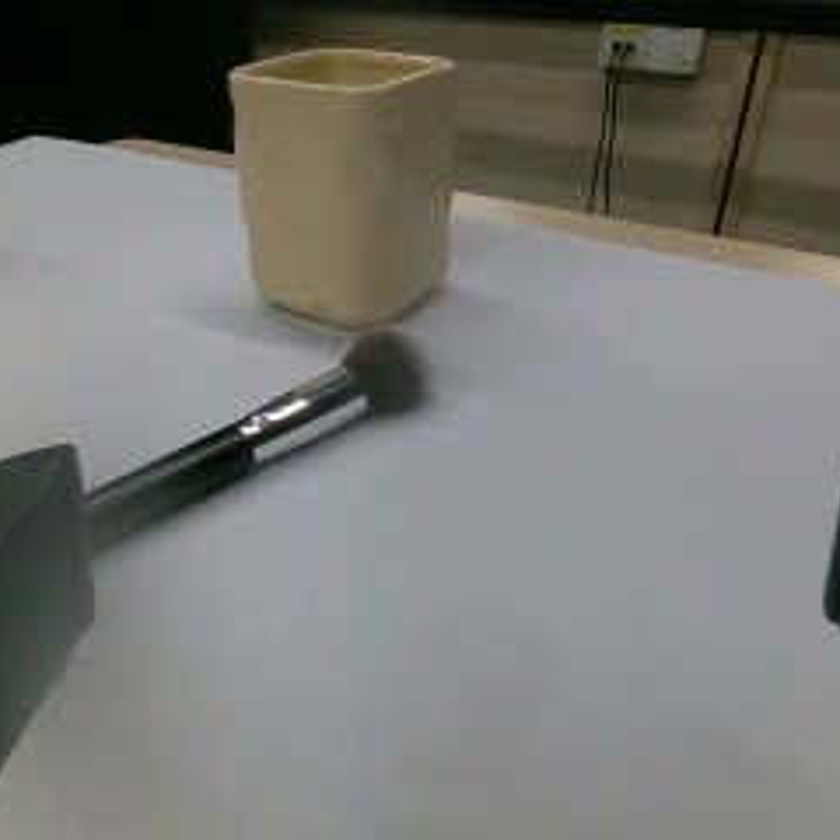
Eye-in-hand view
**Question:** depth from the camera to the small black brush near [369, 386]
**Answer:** The camera is 29.0 cm from the small black brush near [369, 386].

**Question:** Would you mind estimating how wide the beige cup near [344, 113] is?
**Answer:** Around 9.5 cm, I'd say.

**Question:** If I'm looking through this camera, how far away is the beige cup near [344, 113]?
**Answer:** That's 29.6 cm.

